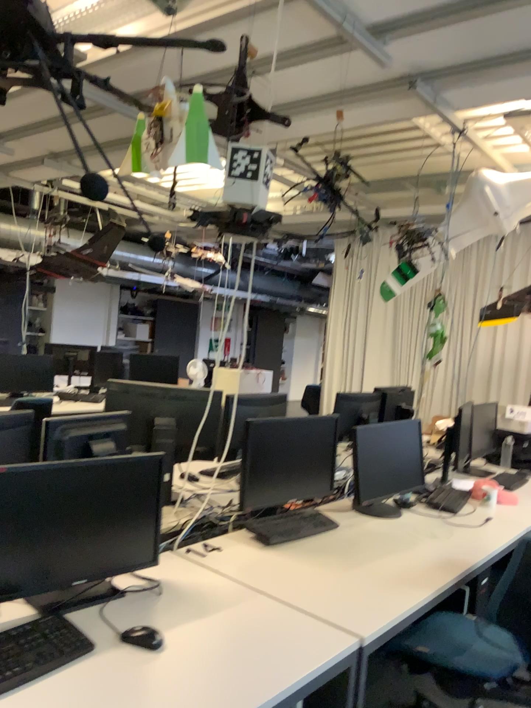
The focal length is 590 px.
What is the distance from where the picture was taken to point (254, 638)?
1559mm

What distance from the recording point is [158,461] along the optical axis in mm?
1957

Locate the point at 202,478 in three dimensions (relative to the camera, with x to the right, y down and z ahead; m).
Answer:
(-0.33, 0.64, 2.96)

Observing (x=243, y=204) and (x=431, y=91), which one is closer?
(x=243, y=204)

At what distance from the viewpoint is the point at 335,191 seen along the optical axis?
2391mm

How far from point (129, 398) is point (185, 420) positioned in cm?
28

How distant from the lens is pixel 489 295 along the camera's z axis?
4199 mm

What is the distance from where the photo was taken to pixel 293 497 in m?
2.51

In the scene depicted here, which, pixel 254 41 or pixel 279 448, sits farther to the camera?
pixel 254 41

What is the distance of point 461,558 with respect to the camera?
7.58 feet

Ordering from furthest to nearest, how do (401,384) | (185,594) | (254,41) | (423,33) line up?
(401,384)
(254,41)
(423,33)
(185,594)

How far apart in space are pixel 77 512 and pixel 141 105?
119 cm

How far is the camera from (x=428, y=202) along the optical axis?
315 cm

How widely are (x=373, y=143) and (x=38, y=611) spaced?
3.96 m

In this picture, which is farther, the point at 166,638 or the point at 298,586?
the point at 298,586

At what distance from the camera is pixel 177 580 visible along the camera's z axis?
6.15 feet

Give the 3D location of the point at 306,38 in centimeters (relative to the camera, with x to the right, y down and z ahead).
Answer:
(18, -136, 257)

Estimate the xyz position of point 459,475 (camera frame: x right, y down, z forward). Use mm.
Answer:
(1216, 782, 3723)

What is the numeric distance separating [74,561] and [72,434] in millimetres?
647

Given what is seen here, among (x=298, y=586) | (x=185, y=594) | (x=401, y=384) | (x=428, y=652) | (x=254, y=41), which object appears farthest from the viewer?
(x=401, y=384)

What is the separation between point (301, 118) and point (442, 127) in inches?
32.1

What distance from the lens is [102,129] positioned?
13.9 ft

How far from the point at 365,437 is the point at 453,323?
7.37ft
